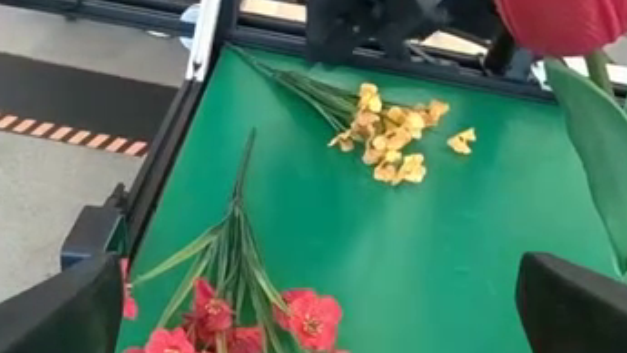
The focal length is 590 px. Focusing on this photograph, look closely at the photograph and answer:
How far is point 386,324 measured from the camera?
16.42 inches

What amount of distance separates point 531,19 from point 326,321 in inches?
8.59

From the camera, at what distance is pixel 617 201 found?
178 mm

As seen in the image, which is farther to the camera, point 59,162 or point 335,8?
point 59,162

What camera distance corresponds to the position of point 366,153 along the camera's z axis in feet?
1.91

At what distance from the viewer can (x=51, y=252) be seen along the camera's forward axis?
4.977ft

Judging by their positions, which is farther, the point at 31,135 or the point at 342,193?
the point at 31,135

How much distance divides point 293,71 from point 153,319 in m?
0.39

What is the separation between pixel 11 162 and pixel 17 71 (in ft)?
2.06

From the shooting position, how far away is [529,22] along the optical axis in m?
0.14

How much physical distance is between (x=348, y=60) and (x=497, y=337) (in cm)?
42.1

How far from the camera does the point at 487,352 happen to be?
416mm

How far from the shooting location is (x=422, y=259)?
482mm

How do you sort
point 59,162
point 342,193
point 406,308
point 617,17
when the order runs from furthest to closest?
point 59,162, point 342,193, point 406,308, point 617,17

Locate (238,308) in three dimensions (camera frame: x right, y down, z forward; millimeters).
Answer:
(-48, 84, 372)

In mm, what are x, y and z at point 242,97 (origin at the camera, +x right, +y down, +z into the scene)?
(-78, -86, 641)

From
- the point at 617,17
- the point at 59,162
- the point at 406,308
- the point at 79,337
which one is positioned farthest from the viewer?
the point at 59,162

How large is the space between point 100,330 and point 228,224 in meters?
0.35

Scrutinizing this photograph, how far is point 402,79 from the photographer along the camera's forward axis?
0.75 metres

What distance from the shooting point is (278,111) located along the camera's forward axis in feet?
2.07

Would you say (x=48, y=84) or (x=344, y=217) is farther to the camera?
(x=48, y=84)

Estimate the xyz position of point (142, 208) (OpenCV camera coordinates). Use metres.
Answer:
(-0.135, 0.025, 0.457)

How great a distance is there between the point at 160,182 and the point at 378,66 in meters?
0.37
